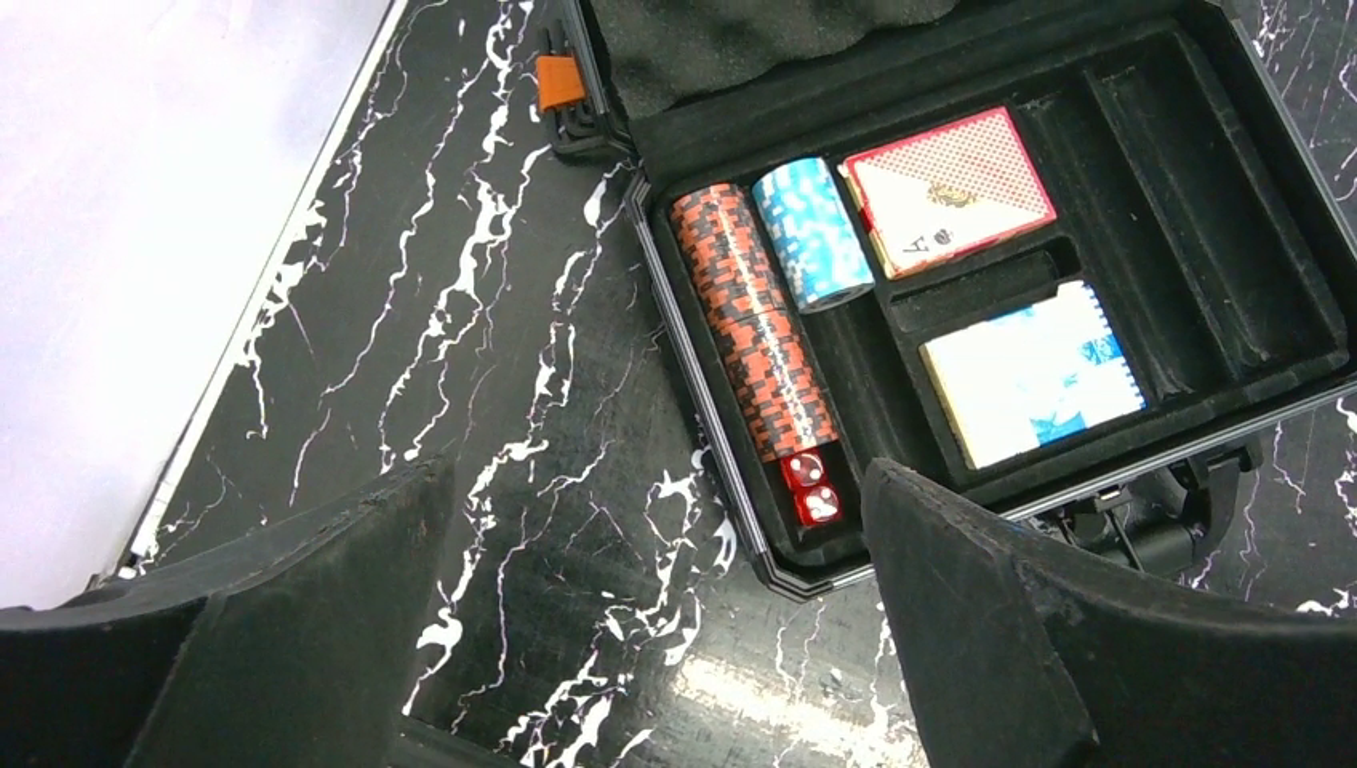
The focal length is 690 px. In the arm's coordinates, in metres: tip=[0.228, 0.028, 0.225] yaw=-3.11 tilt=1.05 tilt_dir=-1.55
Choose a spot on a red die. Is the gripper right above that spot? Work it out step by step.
Red die: pixel (816, 503)
Going straight down, the gripper lands at: (656, 494)
Offset right in the image ≈ 0.077 m
Offset up in the image ≈ -0.004 m
Image right, in the arm's axes = (cos(yaw), sin(yaw)) = (cos(-3.11), sin(-3.11)) = (-1.000, -0.032)
Image up, in the arm's axes = (-sin(yaw), cos(yaw)) = (0.032, -1.000)
Move = offset right × image right + offset up × image up = 0.077 × (-1.000, -0.032) + (-0.004) × (0.032, -1.000) = (-0.077, 0.002) m
New position = tip + move = (0.228, 0.028) + (-0.077, 0.002) = (0.151, 0.030) m
Distance to move = √((-0.077)² + 0.002²) = 0.077 m
Lined up (within 0.02 m)? 0.077 ≥ 0.02, so no
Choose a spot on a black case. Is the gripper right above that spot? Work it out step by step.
Black case: pixel (1204, 236)
Going straight down, the gripper lands at: (656, 494)
Offset right in the image ≈ 0.291 m
Offset up in the image ≈ 0.135 m
Image right, in the arm's axes = (cos(yaw), sin(yaw)) = (cos(-3.11), sin(-3.11)) = (-1.000, -0.032)
Image up, in the arm's axes = (-sin(yaw), cos(yaw)) = (0.032, -1.000)
Move = offset right × image right + offset up × image up = 0.291 × (-1.000, -0.032) + 0.135 × (0.032, -1.000) = (-0.287, -0.144) m
New position = tip + move = (0.228, 0.028) + (-0.287, -0.144) = (-0.059, -0.116) m
Distance to move = √((-0.287)² + (-0.144)²) = 0.321 m
Lined up (within 0.02 m)? 0.321 ≥ 0.02, so no
